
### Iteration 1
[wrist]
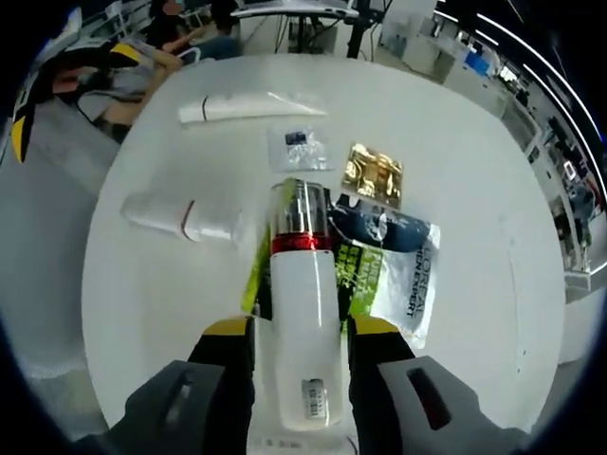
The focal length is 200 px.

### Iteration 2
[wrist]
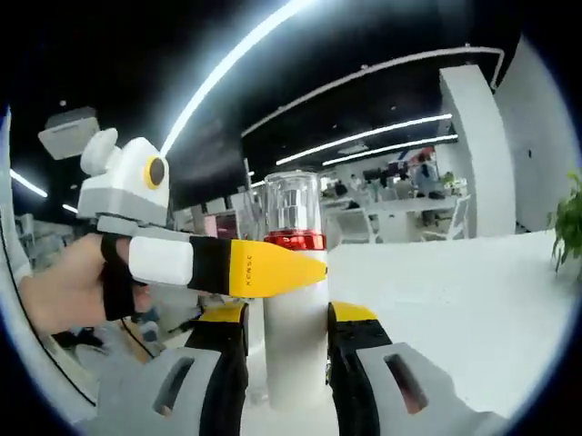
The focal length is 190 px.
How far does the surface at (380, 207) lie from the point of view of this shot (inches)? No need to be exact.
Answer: Around 104 inches.
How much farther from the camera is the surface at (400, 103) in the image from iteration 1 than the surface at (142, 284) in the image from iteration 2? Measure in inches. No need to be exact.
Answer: 7 inches.
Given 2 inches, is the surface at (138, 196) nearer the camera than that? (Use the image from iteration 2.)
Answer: Nope.
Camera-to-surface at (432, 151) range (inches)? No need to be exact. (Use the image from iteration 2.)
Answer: Around 157 inches.
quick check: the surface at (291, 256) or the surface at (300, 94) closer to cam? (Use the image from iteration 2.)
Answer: The surface at (291, 256).
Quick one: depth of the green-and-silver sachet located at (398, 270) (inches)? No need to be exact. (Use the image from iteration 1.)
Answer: Around 6 inches.
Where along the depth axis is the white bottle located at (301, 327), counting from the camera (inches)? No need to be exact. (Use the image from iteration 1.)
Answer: Around 4 inches.
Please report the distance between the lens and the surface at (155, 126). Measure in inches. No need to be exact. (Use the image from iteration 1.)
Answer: Around 8 inches.
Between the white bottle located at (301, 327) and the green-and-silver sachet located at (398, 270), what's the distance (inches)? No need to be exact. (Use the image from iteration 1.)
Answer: Around 4 inches.
